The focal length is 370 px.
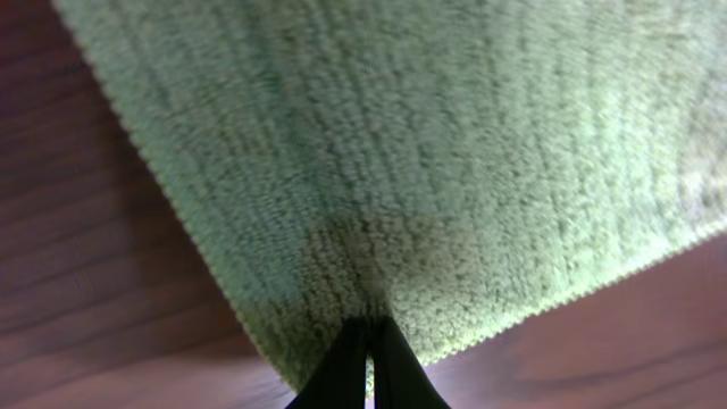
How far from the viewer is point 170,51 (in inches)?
2.63

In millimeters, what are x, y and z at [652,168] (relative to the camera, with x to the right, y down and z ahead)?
(73, -9, 93)

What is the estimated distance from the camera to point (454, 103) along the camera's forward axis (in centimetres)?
7.9

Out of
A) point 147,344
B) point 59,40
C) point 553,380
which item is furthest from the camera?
point 553,380

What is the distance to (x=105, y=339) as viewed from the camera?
0.083 metres

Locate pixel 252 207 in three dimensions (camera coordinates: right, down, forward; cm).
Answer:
(-2.5, 0.0, 8.0)

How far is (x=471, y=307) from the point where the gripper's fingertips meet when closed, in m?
0.030

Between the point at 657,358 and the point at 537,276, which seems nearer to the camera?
the point at 537,276

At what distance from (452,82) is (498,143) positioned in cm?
1.8

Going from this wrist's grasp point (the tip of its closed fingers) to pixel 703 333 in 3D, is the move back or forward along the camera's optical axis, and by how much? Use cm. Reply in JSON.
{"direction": "forward", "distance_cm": 2.6}

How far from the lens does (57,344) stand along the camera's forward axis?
81 mm

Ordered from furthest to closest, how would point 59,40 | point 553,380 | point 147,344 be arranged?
1. point 553,380
2. point 147,344
3. point 59,40

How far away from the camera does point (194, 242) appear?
3.15 inches

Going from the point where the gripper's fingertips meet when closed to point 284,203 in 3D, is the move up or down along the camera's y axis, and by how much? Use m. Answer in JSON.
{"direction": "up", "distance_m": 0.034}

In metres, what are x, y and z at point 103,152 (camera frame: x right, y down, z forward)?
(-0.051, -0.010, 0.071)

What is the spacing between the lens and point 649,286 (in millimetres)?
110

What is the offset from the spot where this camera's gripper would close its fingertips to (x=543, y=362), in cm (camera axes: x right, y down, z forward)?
(5.5, 1.4, 1.6)

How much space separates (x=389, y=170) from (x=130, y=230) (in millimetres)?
56

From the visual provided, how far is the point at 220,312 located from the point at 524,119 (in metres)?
0.083

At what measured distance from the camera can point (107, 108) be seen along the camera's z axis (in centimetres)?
6.9

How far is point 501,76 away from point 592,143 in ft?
0.098

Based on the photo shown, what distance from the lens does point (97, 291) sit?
79mm

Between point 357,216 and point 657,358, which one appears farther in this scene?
point 657,358

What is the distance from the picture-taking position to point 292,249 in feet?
0.277

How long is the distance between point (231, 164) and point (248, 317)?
0.037 metres

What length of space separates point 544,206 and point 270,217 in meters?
0.066
